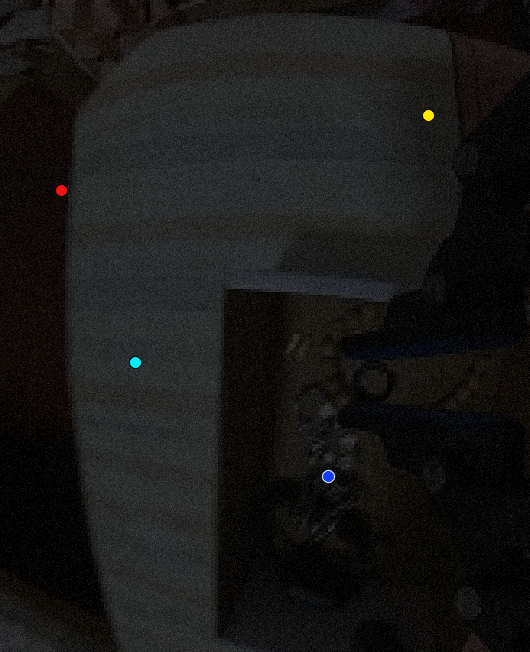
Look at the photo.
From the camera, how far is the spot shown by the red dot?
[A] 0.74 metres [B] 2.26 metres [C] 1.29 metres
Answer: A
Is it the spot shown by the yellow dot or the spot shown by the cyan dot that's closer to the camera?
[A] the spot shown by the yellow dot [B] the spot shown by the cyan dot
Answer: A
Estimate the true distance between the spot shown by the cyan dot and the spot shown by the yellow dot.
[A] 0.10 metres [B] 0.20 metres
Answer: B
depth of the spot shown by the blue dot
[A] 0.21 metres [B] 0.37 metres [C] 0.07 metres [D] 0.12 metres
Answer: A
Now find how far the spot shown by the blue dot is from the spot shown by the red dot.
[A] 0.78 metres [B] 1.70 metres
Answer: A
